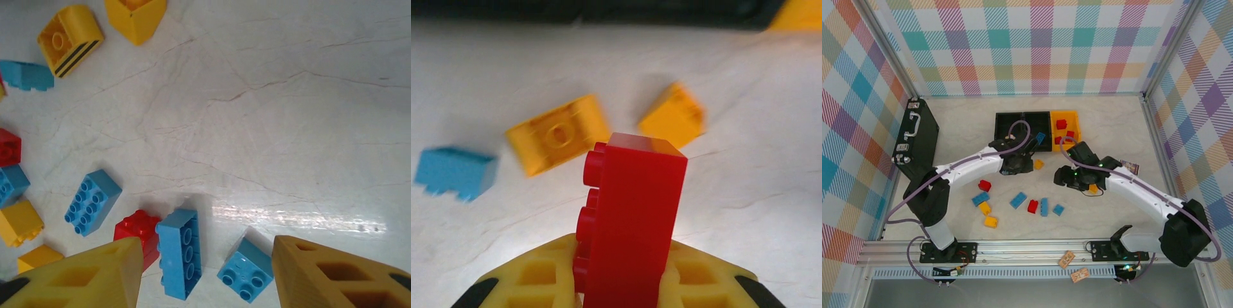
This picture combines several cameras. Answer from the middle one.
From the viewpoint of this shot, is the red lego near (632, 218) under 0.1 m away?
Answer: yes
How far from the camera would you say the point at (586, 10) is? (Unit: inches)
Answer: 5.2 in
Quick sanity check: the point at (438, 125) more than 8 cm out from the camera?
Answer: yes
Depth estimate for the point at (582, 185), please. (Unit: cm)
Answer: 17.6 cm
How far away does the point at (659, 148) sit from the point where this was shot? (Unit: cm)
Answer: 6.1 cm
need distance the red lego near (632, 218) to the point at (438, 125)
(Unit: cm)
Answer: 15.4 cm
